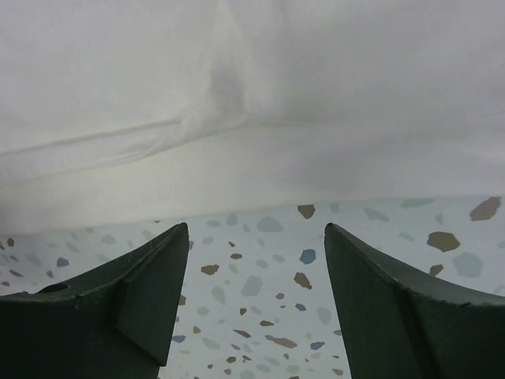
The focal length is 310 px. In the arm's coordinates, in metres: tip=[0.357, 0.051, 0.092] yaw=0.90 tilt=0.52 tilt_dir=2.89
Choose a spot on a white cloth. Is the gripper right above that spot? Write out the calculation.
White cloth: pixel (361, 99)
Spot straight below the gripper: (282, 176)
Error right in the image ≈ 0.046 m
Error up in the image ≈ 0.054 m
Image right, in the arm's axes = (cos(yaw), sin(yaw)) = (cos(0.90), sin(0.90)) = (0.622, 0.783)
Image up, in the arm's axes = (-sin(yaw), cos(yaw)) = (-0.783, 0.622)
Move = error right × image right + error up × image up = 0.046 × (0.622, 0.783) + 0.054 × (-0.783, 0.622) = (-0.014, 0.070) m
Goal = tip + move = (0.357, 0.051) + (-0.014, 0.070) = (0.343, 0.121) m
Distance to move = √((-0.014)² + 0.070²) = 0.071 m
Lined up (within 0.02 m)? 0.071 ≥ 0.02, so no
